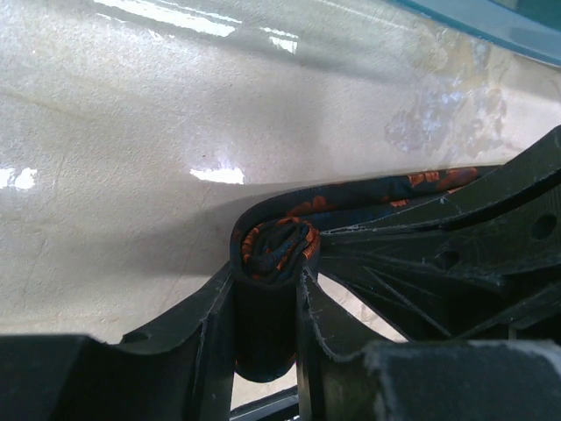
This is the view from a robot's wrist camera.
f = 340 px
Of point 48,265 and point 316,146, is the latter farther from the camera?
Yes.

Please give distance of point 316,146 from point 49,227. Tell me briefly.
Roughly 127 millimetres.

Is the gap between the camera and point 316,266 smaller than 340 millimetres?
Yes.

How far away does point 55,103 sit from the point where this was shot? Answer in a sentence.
I'd estimate 120 millimetres.

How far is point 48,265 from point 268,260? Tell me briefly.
~91 millimetres

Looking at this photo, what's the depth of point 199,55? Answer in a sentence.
The depth is 139 millimetres.

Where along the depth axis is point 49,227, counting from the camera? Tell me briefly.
Estimated at 133 millimetres.

